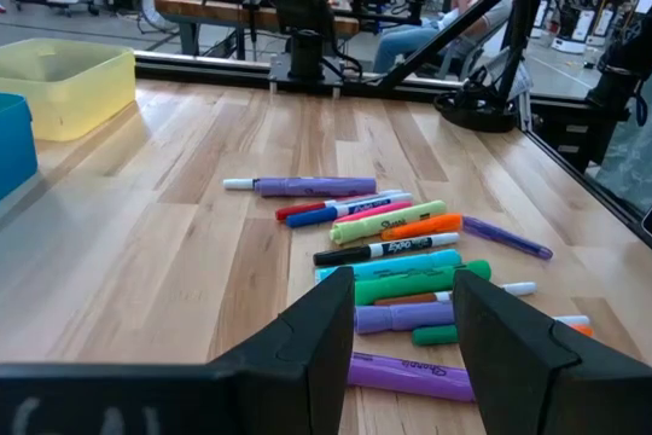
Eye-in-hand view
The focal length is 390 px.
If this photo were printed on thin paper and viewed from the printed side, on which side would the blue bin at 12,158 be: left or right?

left

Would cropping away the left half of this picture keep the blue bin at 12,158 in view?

no

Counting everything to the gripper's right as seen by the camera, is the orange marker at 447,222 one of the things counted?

yes

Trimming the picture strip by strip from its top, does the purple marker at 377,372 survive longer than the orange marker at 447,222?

yes

